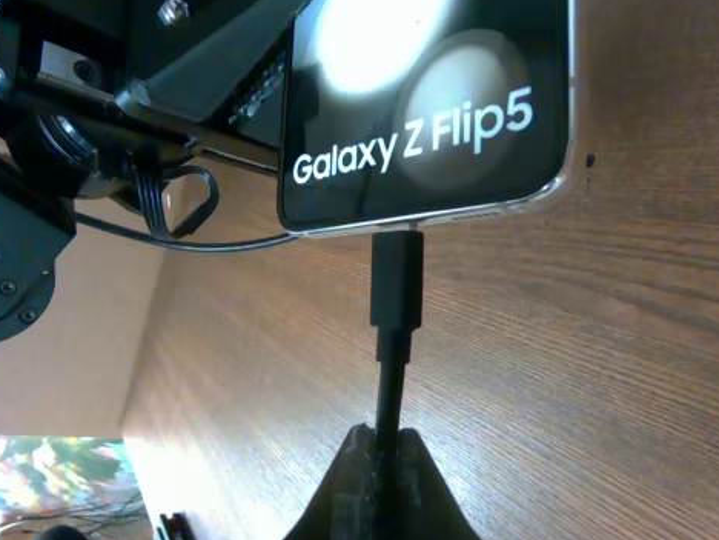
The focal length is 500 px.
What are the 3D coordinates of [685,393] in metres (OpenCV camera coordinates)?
(0.117, 0.044, 0.171)

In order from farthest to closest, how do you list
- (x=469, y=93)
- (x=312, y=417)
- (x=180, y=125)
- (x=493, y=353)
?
(x=312, y=417)
(x=493, y=353)
(x=180, y=125)
(x=469, y=93)

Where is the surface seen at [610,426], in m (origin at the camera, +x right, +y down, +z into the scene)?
(0.099, 0.062, 0.190)

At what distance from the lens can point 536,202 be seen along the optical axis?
0.076m

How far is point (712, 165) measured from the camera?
0.587 ft

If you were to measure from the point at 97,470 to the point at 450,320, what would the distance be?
7.059ft

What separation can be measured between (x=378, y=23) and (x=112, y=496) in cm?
234.7

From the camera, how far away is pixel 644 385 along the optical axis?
0.600 feet

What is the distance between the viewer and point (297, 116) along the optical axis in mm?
117

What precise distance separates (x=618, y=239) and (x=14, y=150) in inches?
9.79

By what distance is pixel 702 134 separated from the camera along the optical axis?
0.185 meters

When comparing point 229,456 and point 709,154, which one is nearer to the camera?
point 709,154

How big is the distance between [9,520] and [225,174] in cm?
187.4

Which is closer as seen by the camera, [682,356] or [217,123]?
[217,123]

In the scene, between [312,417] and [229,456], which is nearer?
[312,417]

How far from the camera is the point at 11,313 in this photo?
8.10 inches

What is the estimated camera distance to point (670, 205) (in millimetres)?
189

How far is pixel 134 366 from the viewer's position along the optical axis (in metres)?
0.827

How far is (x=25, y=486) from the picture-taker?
1878 millimetres

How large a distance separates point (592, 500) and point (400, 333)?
5.84 inches

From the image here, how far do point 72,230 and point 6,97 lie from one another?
0.267ft

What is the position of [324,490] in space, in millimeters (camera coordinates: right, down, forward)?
(-5, 30, 68)

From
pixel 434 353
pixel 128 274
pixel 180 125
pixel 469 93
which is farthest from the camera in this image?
pixel 128 274
